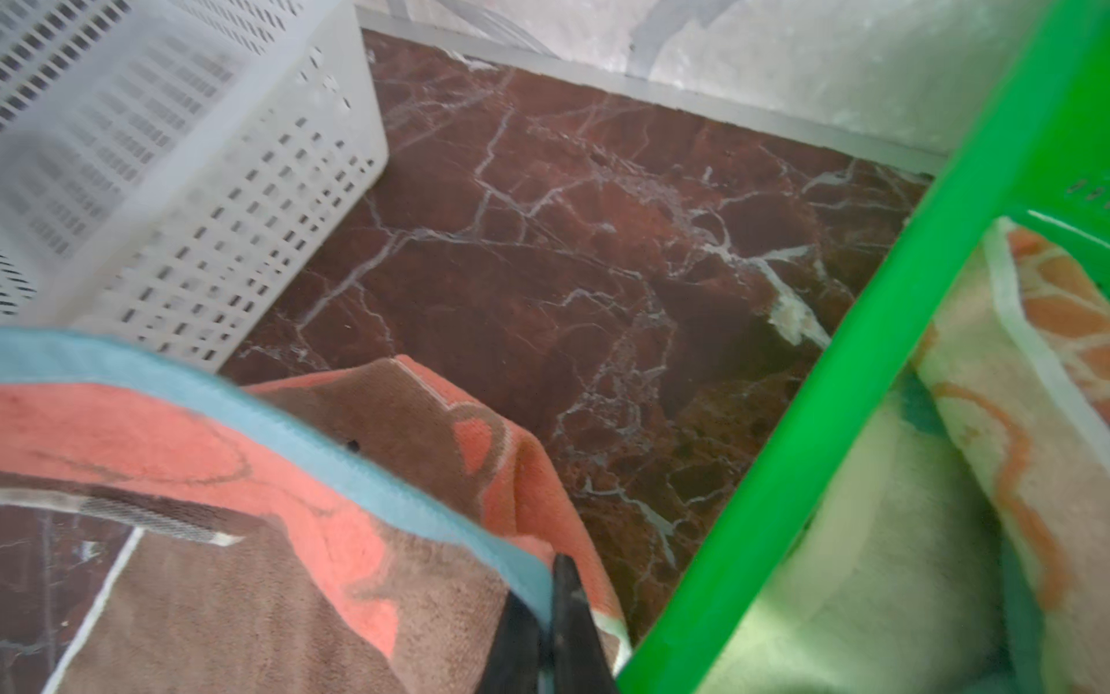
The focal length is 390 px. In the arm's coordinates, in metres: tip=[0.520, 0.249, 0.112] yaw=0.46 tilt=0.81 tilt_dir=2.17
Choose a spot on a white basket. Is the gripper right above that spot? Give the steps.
White basket: at (194, 136)
Going straight down, the gripper lands at: (564, 533)
Offset right in the image ≈ -0.119 m
Offset up in the image ≈ 0.128 m
Image right, in the arm's axes = (cos(yaw), sin(yaw)) = (cos(0.46), sin(0.46)) = (0.896, 0.444)
Image up, in the arm's axes = (-sin(yaw), cos(yaw)) = (-0.444, 0.896)
Move = offset right × image right + offset up × image up = -0.119 × (0.896, 0.444) + 0.128 × (-0.444, 0.896) = (-0.163, 0.062) m
Target = tip + move = (0.520, 0.249) + (-0.163, 0.062) = (0.357, 0.311) m
Distance to move = √((-0.163)² + 0.062²) = 0.174 m
Lined up (within 0.02 m)? 0.174 ≥ 0.02, so no
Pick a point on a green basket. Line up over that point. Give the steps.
Green basket: at (1000, 177)
Going straight down, the gripper lands at: (564, 533)
Offset right in the image ≈ 0.128 m
Offset up in the image ≈ 0.093 m
Image right, in the arm's axes = (cos(yaw), sin(yaw)) = (cos(0.46), sin(0.46)) = (0.896, 0.444)
Image up, in the arm's axes = (-sin(yaw), cos(yaw)) = (-0.444, 0.896)
Move = offset right × image right + offset up × image up = 0.128 × (0.896, 0.444) + 0.093 × (-0.444, 0.896) = (0.073, 0.140) m
Target = tip + move = (0.520, 0.249) + (0.073, 0.140) = (0.593, 0.389) m
Distance to move = √(0.073² + 0.140²) = 0.158 m
Lined up already (within 0.02 m)? 0.158 ≥ 0.02, so no
